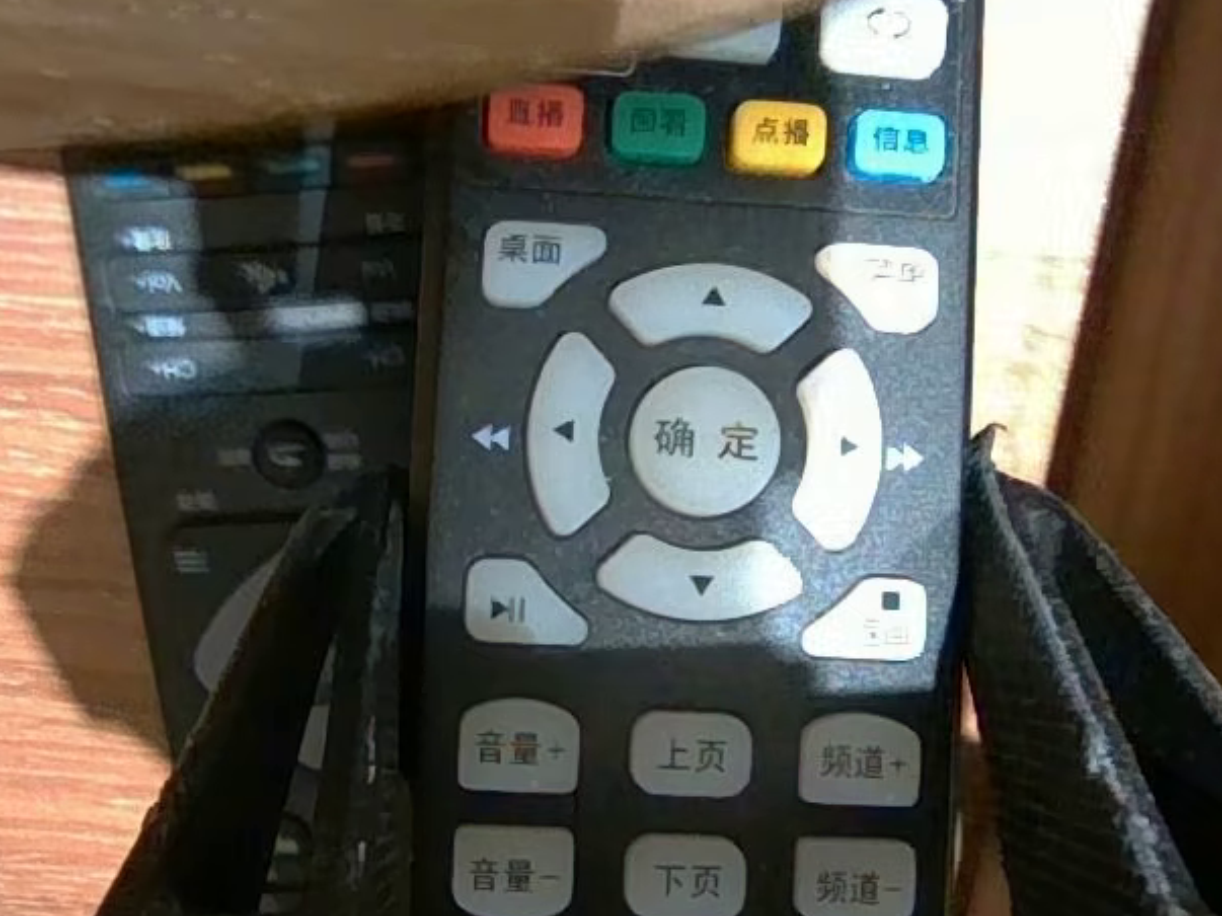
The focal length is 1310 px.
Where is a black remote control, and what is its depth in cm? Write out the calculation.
Pixel: (679, 767)
Edge pixels: (426, 592), (957, 611)
Size in pixels = √((957 − 426)² + (611 − 592)²) = 531 px
True size ≈ 3.8 cm
Distance = focal length × true size ÷ size in pixels = 1310 × 3.8 ÷ 531 = 9.4 cm
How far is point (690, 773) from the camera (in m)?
0.092
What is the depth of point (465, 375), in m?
0.092
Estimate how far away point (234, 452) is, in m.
0.172
